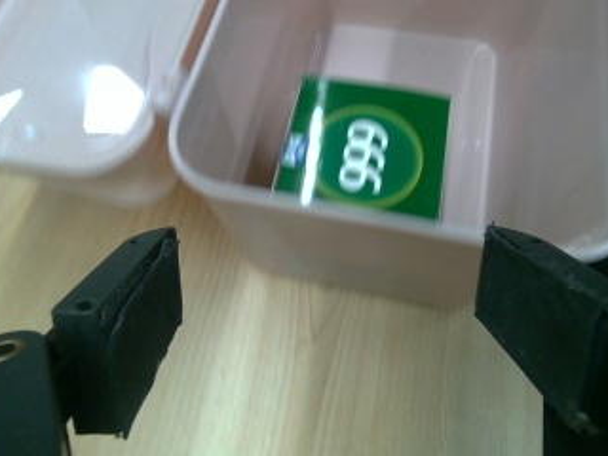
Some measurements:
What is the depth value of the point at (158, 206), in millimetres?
The depth of the point at (158, 206) is 278 millimetres.
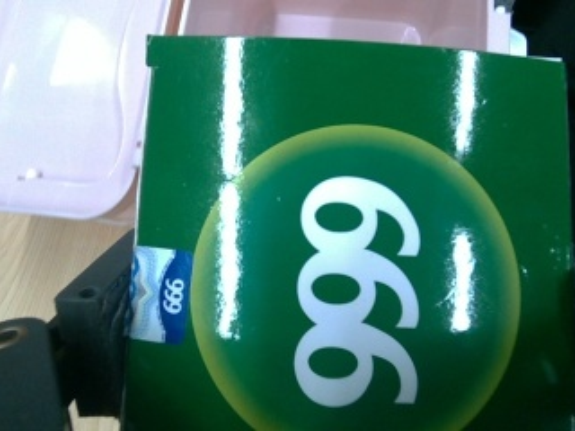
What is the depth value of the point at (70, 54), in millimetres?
The depth of the point at (70, 54) is 240 millimetres.
